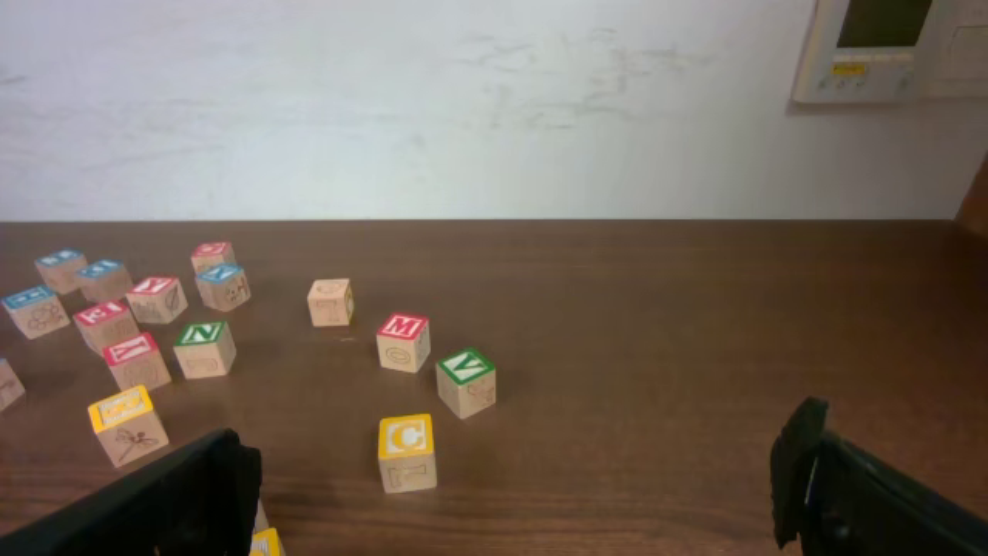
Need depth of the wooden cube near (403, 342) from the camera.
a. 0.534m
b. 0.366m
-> b.
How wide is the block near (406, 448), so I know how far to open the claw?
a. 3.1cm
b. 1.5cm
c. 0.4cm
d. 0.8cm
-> a.
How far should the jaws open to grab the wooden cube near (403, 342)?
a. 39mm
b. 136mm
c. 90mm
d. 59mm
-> a.
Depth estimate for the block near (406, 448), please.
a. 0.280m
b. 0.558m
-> a.
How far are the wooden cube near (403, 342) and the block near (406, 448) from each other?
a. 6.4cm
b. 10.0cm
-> b.
